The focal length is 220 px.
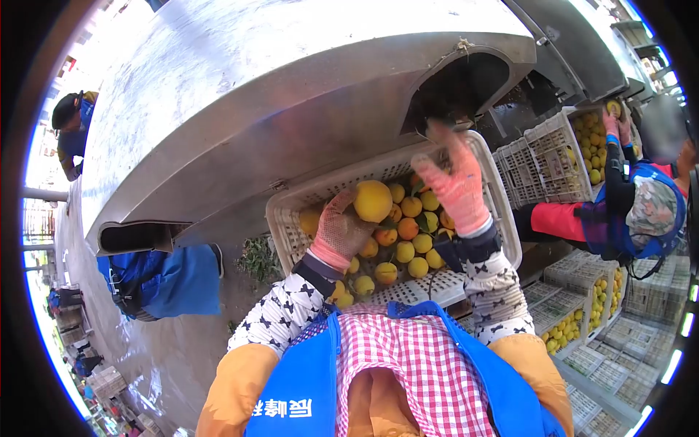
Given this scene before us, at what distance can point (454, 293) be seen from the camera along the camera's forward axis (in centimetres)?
45.8

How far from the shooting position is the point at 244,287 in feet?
4.655

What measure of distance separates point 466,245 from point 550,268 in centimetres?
160.5

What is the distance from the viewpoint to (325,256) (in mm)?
323

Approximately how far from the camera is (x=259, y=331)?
27.9 centimetres

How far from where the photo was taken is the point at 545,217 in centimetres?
69.9

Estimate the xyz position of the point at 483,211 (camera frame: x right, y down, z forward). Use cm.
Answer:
(16.6, -1.5, 28.3)

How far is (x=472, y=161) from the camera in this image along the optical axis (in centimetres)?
26.1

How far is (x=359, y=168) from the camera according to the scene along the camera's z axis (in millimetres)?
464

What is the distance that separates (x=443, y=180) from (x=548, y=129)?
2.399 feet

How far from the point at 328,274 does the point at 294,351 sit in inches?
5.49

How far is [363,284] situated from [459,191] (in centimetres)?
46.2

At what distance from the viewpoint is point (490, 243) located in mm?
276

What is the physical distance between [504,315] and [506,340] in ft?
0.232

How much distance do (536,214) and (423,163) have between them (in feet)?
2.668

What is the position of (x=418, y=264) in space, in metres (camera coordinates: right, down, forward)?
(0.160, 0.127, 0.658)

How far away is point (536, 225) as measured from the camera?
75.2cm

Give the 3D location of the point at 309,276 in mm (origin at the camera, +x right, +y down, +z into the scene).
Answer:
(-84, 82, 326)
